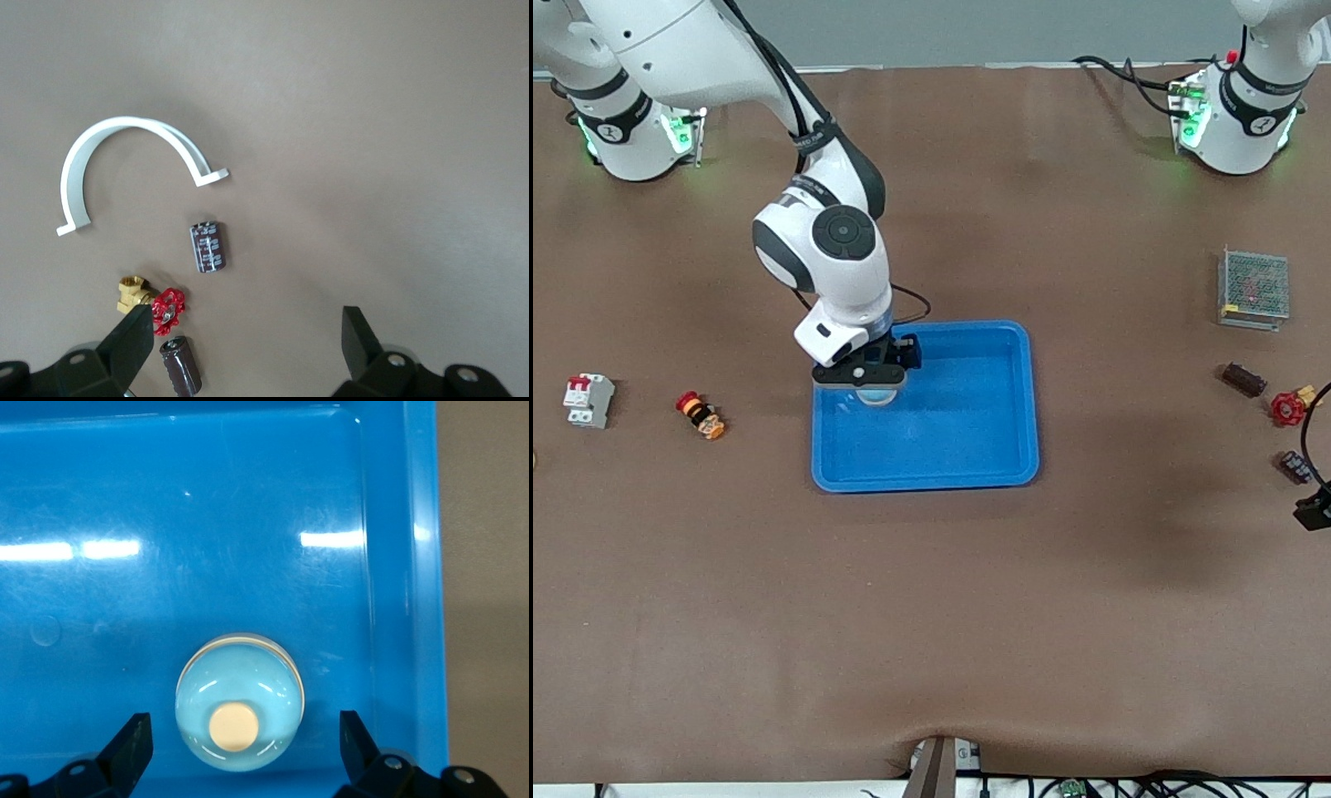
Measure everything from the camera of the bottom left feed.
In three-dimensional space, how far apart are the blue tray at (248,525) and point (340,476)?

5.4 cm

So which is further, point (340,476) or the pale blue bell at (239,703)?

Point (340,476)

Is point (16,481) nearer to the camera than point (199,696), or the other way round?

Point (199,696)

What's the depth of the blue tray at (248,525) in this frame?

16.5 cm

